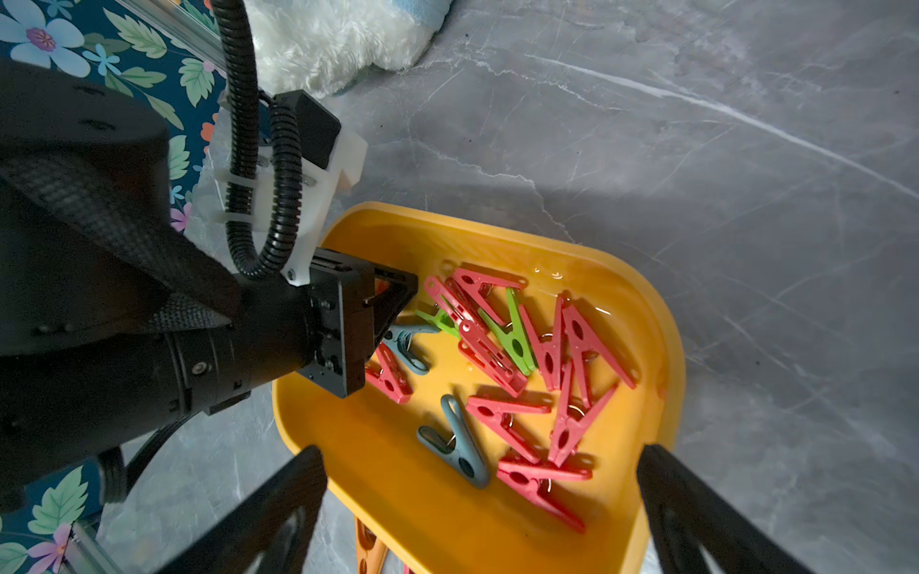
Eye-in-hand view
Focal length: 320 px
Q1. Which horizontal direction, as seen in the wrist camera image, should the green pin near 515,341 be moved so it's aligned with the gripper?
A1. Left

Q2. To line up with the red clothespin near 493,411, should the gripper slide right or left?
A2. Right

